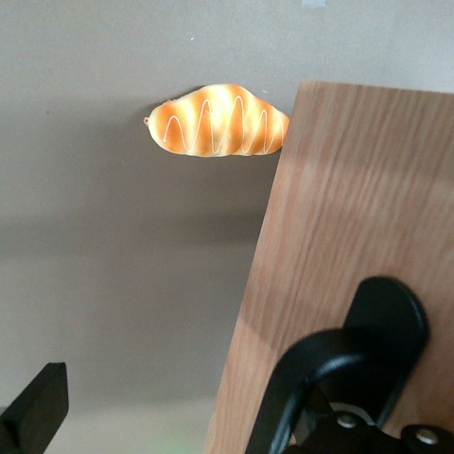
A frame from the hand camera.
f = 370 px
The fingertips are 8.4 in off the tabletop.
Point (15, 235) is 0.0 in above the tabletop.
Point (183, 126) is 1.3 in above the tabletop.
